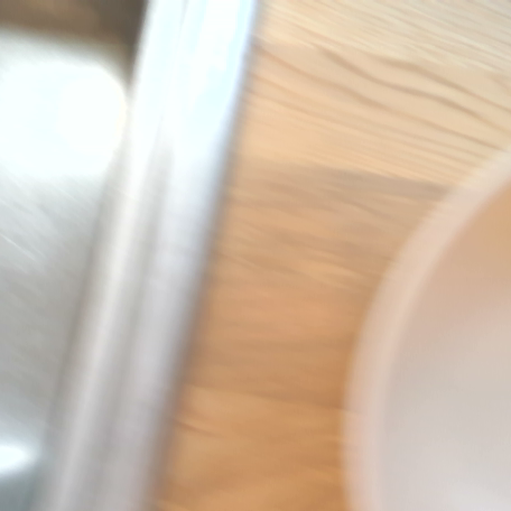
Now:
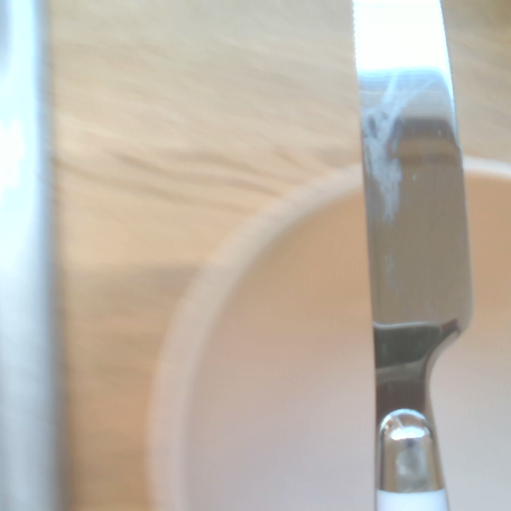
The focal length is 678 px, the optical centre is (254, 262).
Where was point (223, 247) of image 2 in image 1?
[407, 163]
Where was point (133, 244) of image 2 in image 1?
[314, 144]
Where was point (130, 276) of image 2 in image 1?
[305, 176]
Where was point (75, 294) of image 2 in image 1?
[245, 185]
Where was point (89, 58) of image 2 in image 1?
out of view
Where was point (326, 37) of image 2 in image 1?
out of view
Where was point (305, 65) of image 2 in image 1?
out of view
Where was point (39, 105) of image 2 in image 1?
out of view
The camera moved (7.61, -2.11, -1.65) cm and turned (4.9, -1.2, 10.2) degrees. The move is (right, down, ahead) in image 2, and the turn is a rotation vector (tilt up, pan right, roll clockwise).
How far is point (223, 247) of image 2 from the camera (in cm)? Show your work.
Same point in image 1: (407, 163)
Lens distortion: small
Without the rotation = (407, 163) rotated by (-4.9, 1.2, -10.2) degrees = (405, 194)
Disparity in x = 405 − 223 = 182 px
Pixels from centre = 405 − 254 = 151 px
Depth = (focal length × move right − pixels from centre × move ahead) / disparity = (678 × 7.61 − 151 × (-1.65)) / 182 = (5159.58 − (-249.15)) / 182 = 5408.73 / 182 = 29.7 cm
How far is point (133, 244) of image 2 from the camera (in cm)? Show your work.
Same point in image 1: (314, 144)
Lens distortion: small
Without the rotation = (314, 144) rotated by (-4.9, 1.2, -10.2) degrees = (311, 193)
Disparity in x = 311 − 133 = 178 px
Pixels from centre = 311 − 254 = 57 px
Depth = (focal length × move right − pixels from centre × move ahead) / disparity = (678 × 7.61 − 57 × (-1.65)) / 178 = (5159.58 − (-94.05)) / 178 = 5253.63 / 178 = 29.5 cm
